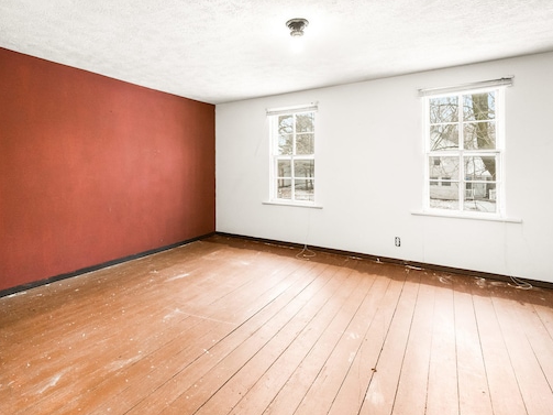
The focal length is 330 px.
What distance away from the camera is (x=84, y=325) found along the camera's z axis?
8.65 feet

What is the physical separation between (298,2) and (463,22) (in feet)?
4.97

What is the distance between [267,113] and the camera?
5594 mm

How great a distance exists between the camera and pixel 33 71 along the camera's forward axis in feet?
10.9

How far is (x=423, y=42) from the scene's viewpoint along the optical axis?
11.0 feet

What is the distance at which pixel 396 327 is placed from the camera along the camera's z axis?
2.79 m

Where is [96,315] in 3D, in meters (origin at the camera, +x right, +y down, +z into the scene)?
(-1.63, 0.97, 2.82)

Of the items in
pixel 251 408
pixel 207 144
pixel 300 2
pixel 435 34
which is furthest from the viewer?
pixel 207 144

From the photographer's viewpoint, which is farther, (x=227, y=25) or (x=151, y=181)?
(x=151, y=181)

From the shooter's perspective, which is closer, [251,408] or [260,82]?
[251,408]

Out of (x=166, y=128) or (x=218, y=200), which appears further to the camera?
(x=218, y=200)

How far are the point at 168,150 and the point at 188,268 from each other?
2041 millimetres

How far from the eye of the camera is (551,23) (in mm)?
3012

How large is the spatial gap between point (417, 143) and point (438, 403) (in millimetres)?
3293

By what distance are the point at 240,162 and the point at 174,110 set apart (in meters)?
1.47

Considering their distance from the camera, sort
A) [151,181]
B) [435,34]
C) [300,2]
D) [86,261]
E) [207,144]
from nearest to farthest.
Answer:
[300,2], [435,34], [86,261], [151,181], [207,144]

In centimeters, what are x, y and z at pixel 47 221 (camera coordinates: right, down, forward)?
(-262, 16, 354)

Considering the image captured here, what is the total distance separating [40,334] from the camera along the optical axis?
247cm

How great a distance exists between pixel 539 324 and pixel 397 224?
1.93m

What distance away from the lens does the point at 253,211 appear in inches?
233

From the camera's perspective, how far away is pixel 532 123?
379 centimetres

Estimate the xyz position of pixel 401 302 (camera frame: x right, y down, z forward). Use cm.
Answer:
(122, 93, 332)

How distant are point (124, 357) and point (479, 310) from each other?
3.09 metres
